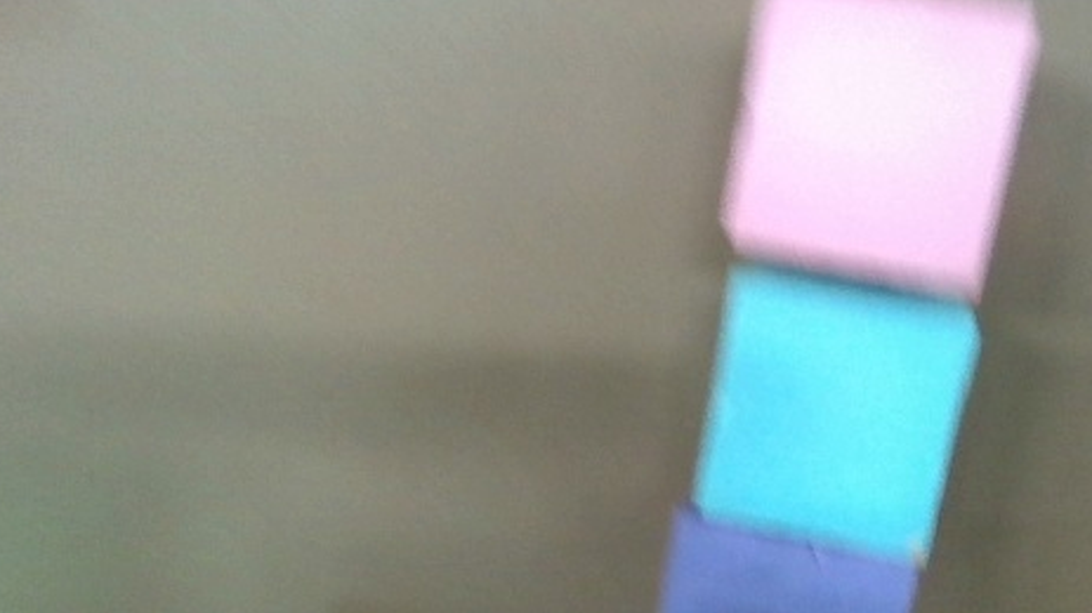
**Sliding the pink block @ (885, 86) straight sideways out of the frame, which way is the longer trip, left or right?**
left

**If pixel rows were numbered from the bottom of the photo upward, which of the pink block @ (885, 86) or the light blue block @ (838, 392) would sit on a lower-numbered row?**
the light blue block

